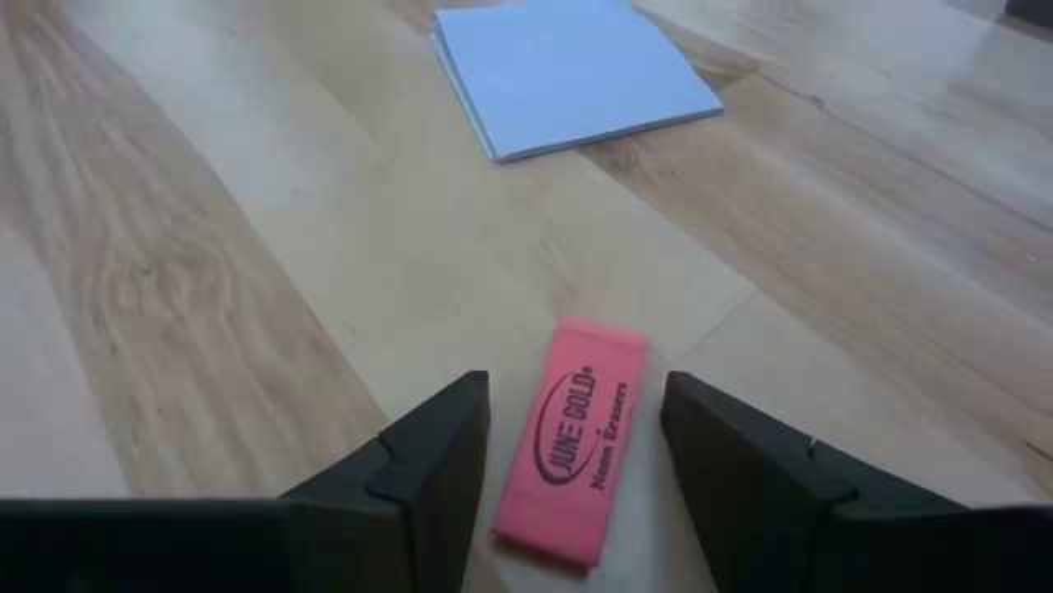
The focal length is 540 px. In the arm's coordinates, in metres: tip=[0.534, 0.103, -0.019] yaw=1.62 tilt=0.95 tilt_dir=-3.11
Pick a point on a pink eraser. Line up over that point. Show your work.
Pink eraser: pixel (579, 445)
Where the gripper would land: (580, 389)
Offset right in the picture ≈ -0.002 m
Offset up in the picture ≈ -0.014 m
Picture right, in the arm's axes = (cos(yaw), sin(yaw)) = (cos(1.62), sin(1.62)) = (-0.049, 0.999)
Picture up, in the arm's axes = (-sin(yaw), cos(yaw)) = (-0.999, -0.049)
Move = offset right × picture right + offset up × picture up = -0.002 × (-0.049, 0.999) + (-0.014) × (-0.999, -0.049) = (0.014, -0.001) m
New position = tip + move = (0.534, 0.103) + (0.014, -0.001) = (0.548, 0.102) m
Length of the move = √(0.014² + (-0.001)²) = 0.014 m
Already lined up (within 0.02 m)? 0.014 < 0.02, so yes
